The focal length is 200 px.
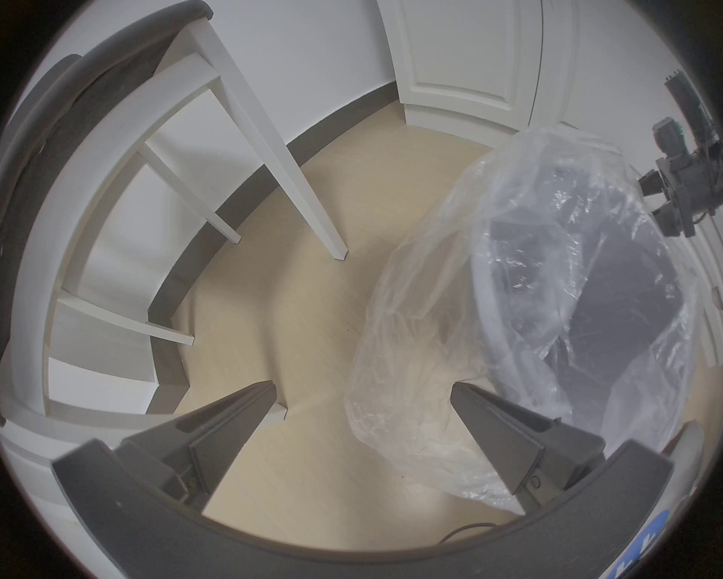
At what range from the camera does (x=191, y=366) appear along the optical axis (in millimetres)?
407

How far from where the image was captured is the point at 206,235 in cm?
48.2

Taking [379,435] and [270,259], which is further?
[270,259]

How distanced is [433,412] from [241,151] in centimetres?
75.7

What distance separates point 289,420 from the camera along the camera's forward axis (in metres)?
0.303

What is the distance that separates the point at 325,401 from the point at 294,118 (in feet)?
2.510

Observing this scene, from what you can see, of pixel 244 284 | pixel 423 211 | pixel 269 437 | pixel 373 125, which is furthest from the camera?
pixel 373 125

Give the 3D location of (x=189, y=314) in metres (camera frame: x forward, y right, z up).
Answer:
(0.477, -0.529, -0.075)

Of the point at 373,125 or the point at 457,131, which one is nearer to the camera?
the point at 457,131

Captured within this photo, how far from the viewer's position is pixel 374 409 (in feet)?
0.923

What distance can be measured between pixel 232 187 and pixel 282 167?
42.8 cm

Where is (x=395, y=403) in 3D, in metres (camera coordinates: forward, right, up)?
(0.278, 0.052, -0.178)

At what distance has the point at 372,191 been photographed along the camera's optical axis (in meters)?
0.458

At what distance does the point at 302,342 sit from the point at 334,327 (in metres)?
0.069

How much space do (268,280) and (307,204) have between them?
0.807 ft

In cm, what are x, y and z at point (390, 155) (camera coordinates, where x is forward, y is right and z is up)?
(50.2, 8.3, 39.3)

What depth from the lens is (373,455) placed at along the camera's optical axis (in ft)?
0.828

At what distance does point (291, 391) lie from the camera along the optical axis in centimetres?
32.3

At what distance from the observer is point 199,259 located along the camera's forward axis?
500mm

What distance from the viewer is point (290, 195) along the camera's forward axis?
245 millimetres

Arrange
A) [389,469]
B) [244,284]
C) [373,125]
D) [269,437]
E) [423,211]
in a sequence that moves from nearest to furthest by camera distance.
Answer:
[389,469] < [269,437] < [423,211] < [244,284] < [373,125]

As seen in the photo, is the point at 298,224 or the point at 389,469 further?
the point at 298,224

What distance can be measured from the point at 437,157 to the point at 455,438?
63.6 centimetres
